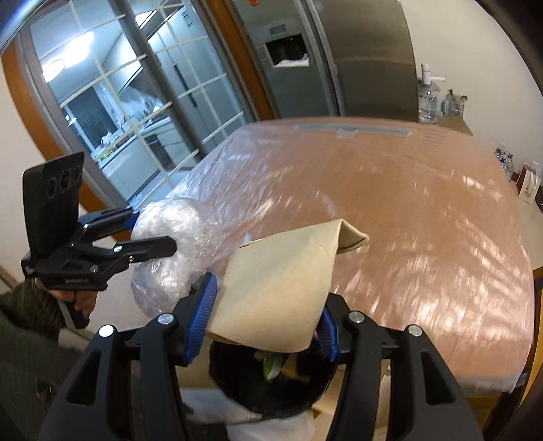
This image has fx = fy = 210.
Of the two, point (262, 365) and point (146, 68), the one nearest the camera is point (262, 365).
Point (398, 272) and point (146, 68) sit about 45.7 in from each other.
Comparing point (376, 306) with point (250, 333), the object at greater depth is point (376, 306).
For point (271, 219) versus point (280, 334), the deeper object is point (271, 219).
The z-distance from the camera to point (398, 272) is 6.8 in.
